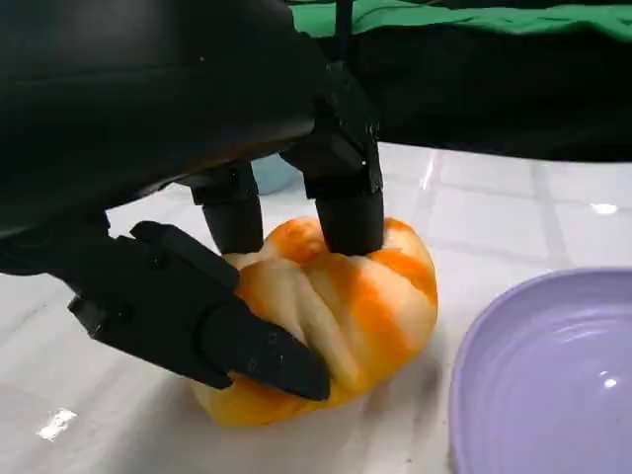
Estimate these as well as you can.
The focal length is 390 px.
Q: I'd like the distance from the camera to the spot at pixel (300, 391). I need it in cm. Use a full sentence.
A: From the lens, the spot at pixel (300, 391) is about 11.7 cm away.
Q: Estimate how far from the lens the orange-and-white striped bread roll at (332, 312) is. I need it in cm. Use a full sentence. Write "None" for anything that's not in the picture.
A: The camera is separated from the orange-and-white striped bread roll at (332, 312) by 13.1 cm.
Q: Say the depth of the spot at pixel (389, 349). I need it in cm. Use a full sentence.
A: The spot at pixel (389, 349) lies at roughly 13.6 cm from the camera.
